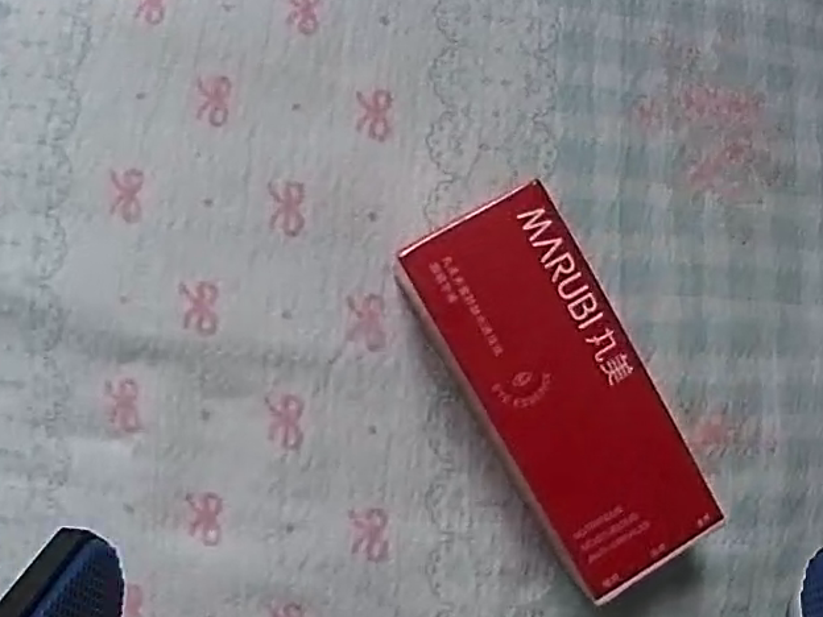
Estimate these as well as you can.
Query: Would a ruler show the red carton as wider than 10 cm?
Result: nope
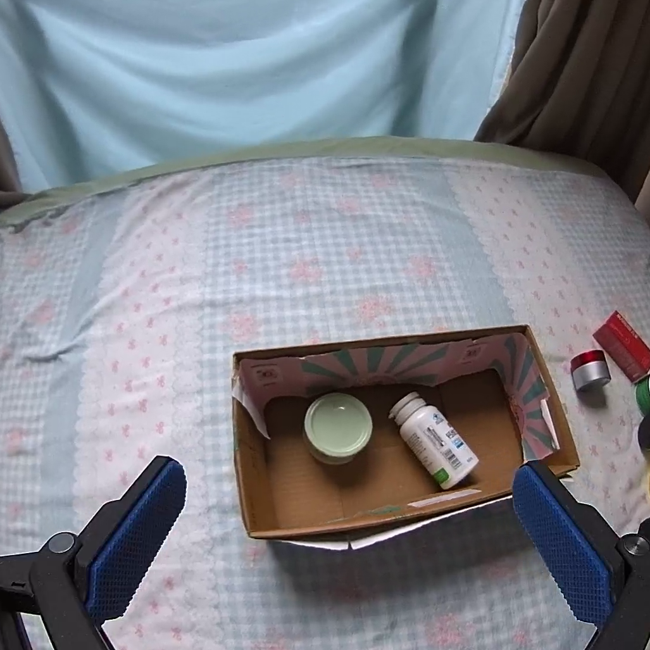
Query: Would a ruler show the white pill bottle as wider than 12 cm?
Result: nope
